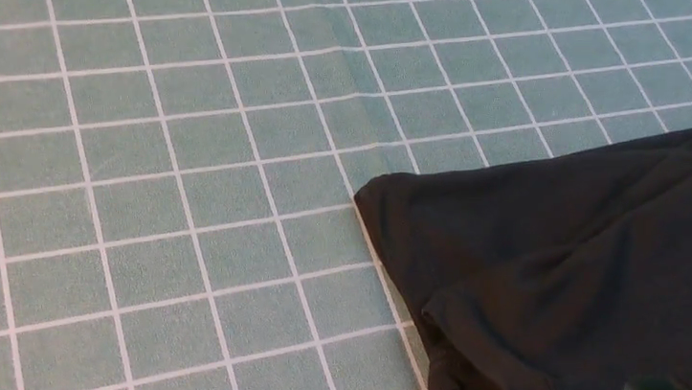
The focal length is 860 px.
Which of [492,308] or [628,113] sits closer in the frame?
[492,308]

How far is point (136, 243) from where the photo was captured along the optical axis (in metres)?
0.459

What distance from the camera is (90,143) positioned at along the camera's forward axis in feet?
1.601

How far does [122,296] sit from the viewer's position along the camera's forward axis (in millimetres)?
440

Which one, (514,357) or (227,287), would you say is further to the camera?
(227,287)

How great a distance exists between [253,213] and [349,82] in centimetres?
12.2

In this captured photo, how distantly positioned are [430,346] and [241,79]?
0.205 metres

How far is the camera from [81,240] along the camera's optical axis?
0.453 metres

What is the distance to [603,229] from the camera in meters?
0.518

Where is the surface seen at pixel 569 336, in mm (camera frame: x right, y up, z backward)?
(117, -74, -449)

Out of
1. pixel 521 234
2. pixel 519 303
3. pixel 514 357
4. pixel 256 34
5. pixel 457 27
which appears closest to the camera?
pixel 514 357

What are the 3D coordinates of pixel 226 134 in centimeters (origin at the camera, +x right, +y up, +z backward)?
(-7.0, 3.5, -51.2)

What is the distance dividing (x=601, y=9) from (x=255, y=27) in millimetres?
270

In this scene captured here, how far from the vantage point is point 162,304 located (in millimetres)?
443

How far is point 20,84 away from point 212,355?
19.7cm

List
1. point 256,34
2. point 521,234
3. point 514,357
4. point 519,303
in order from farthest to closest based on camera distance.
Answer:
point 256,34 → point 521,234 → point 519,303 → point 514,357

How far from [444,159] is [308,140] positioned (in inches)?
3.40

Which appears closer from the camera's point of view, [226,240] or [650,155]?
[226,240]

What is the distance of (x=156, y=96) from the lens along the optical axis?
0.517 meters

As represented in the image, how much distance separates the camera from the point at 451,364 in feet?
1.410

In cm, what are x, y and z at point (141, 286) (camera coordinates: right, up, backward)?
(-10.5, -4.7, -44.6)

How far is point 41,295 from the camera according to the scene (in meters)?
0.432

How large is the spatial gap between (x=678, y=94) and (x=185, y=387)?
411 mm
